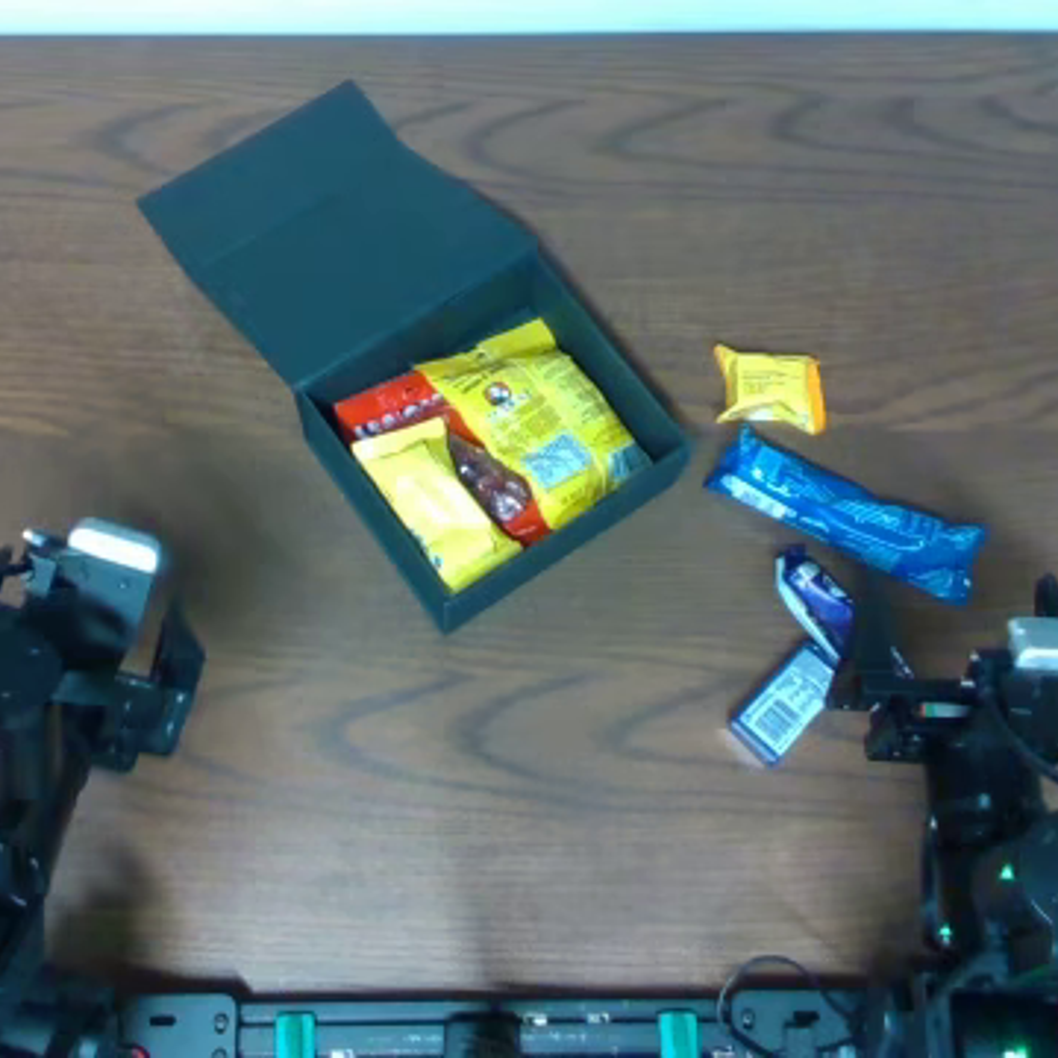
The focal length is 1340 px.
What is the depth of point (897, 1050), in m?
0.705
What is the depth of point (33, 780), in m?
0.548
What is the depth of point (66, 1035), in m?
0.681
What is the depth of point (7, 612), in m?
0.648
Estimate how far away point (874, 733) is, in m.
0.730
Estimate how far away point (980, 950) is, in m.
0.653
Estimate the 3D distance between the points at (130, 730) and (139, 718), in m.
0.010
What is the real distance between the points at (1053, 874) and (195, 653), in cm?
41.3
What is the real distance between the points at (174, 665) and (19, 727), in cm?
15.7
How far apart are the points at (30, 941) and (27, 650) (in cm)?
11.8
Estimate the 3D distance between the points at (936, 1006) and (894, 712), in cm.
14.4
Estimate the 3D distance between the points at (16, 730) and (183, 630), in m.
0.181
